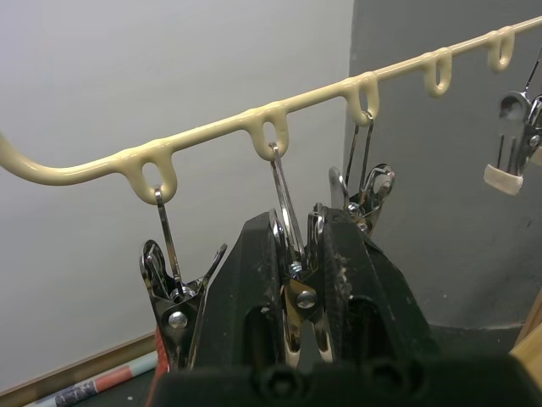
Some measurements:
distance camera to the metal clip at (292, 254) - 10 centimetres
the surface at (85, 173) vs the surface at (339, 358) depth delta - 3 centimetres
camera range to the surface at (525, 136) - 18 centimetres
